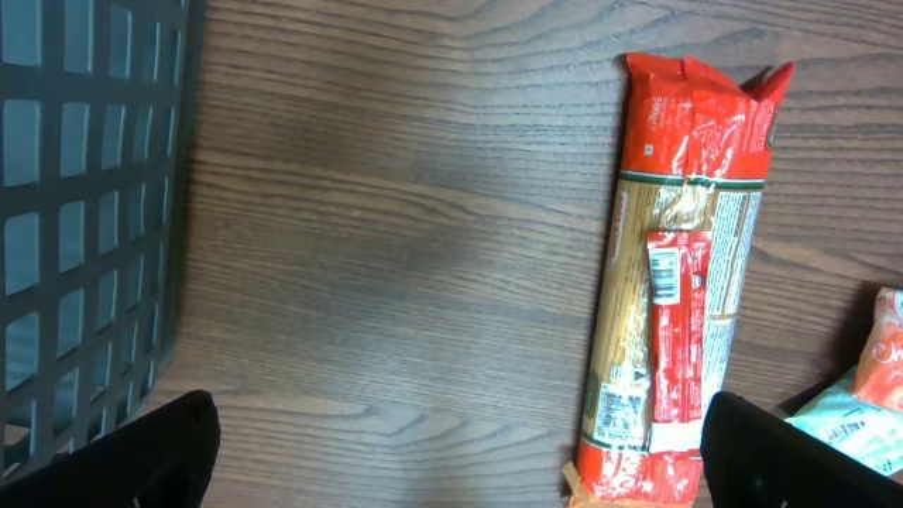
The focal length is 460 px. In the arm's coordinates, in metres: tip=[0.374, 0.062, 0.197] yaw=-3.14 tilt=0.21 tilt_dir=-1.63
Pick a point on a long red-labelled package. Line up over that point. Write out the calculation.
Long red-labelled package: pixel (700, 122)
Where the gripper would land: (447, 229)
Offset right in the image ≈ 0.136 m
Offset up in the image ≈ 0.068 m
Image right, in the arm's axes = (cos(yaw), sin(yaw)) = (cos(-3.14), sin(-3.14)) = (-1.000, -0.002)
Image up, in the arm's axes = (-sin(yaw), cos(yaw)) = (0.002, -1.000)
Move = offset right × image right + offset up × image up = 0.136 × (-1.000, -0.002) + 0.068 × (0.002, -1.000) = (-0.136, -0.068) m
Target = tip + move = (0.374, 0.062) + (-0.136, -0.068) = (0.238, -0.006) m
Length of the move = √((-0.136)² + (-0.068)²) = 0.152 m
Lined up before the move (within 0.02 m)? 0.152 ≥ 0.02, so no
